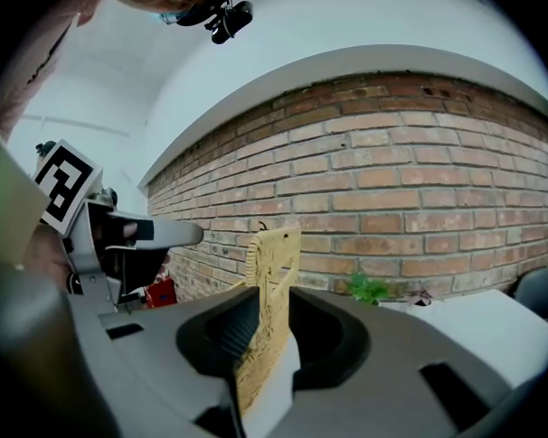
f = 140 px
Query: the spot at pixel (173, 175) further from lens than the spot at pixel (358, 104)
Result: Yes.
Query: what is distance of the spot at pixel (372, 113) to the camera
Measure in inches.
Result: Maybe 11.1 inches.
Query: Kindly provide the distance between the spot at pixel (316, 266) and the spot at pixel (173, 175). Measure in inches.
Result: Roughly 42.7 inches in a straight line.
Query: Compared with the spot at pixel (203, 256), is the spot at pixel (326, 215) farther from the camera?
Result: No.
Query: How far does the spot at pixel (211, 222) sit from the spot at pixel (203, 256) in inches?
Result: Somewhere around 7.2 inches.
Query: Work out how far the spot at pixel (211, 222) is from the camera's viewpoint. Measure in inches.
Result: I'd say 23.4 inches.
